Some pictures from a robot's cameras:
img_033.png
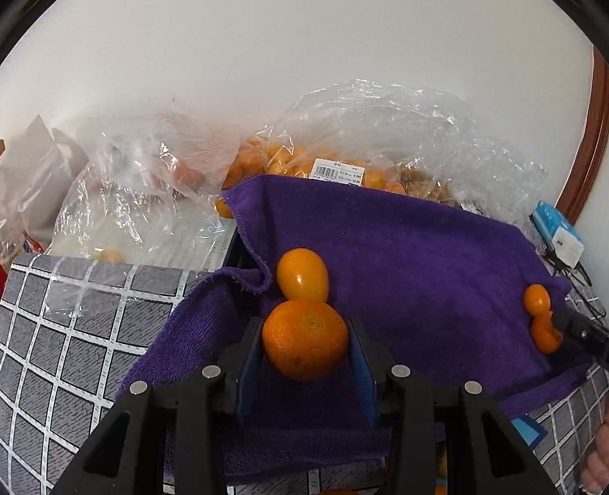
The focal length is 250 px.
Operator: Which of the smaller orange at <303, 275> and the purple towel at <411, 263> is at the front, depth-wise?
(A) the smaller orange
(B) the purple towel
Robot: (A) the smaller orange
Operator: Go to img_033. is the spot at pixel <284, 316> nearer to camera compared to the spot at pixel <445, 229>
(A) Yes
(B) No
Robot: (A) Yes
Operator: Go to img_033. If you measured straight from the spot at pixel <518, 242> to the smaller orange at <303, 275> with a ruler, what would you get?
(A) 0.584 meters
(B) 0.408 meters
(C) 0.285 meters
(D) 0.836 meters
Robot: (C) 0.285 meters
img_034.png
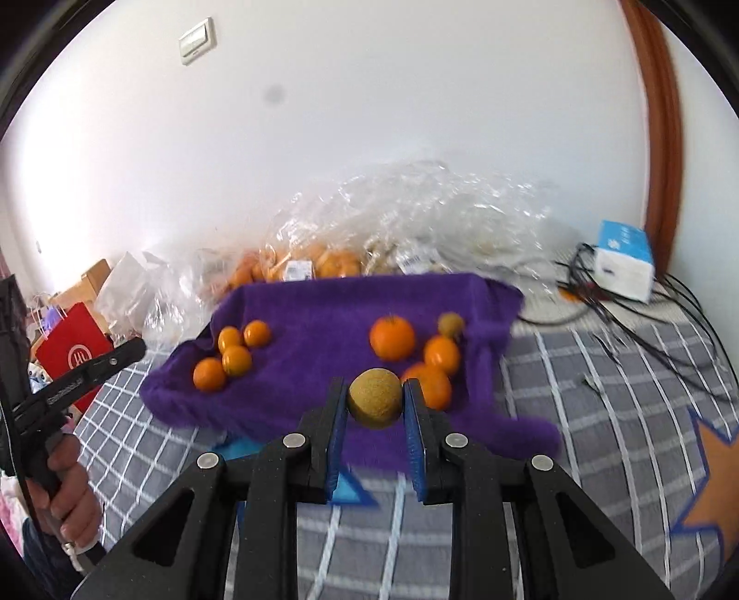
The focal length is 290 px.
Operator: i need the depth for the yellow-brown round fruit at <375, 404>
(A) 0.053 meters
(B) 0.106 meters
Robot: (B) 0.106 meters
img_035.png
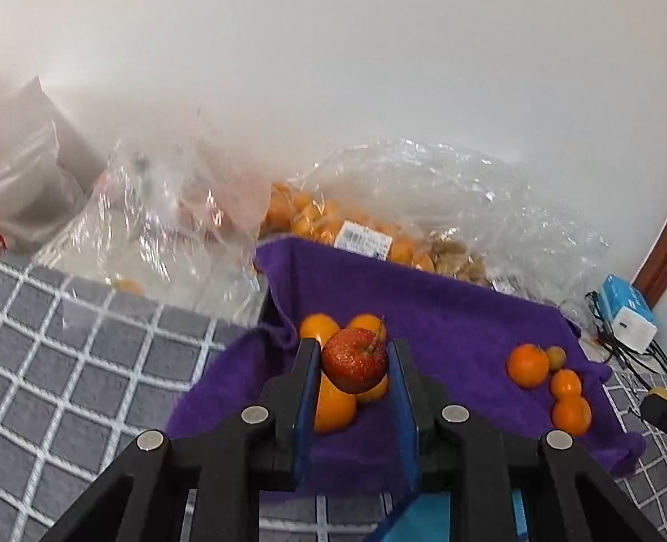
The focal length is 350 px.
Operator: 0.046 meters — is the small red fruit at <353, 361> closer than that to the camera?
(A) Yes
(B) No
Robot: (B) No
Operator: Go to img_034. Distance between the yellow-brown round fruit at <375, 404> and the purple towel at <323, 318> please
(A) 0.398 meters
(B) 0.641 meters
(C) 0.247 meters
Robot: (C) 0.247 meters
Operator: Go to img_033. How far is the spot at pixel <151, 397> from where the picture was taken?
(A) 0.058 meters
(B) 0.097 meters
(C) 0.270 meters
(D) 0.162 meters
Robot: (A) 0.058 meters
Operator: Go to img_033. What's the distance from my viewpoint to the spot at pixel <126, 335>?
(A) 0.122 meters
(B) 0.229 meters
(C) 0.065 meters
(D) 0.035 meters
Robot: (A) 0.122 meters
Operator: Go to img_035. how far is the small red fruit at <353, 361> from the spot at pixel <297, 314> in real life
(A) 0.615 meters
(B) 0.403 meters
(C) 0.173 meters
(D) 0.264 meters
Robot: (C) 0.173 meters
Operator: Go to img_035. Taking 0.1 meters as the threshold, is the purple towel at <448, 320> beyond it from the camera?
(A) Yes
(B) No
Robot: (A) Yes
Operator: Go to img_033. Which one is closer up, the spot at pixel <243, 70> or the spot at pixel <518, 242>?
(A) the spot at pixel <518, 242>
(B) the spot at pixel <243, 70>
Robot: (A) the spot at pixel <518, 242>
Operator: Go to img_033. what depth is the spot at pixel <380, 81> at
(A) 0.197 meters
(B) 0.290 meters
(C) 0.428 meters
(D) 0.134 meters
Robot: (B) 0.290 meters
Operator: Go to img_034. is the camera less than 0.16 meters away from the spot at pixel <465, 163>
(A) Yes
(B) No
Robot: (B) No
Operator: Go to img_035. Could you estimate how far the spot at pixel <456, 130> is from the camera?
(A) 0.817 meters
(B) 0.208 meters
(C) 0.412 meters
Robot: (C) 0.412 meters
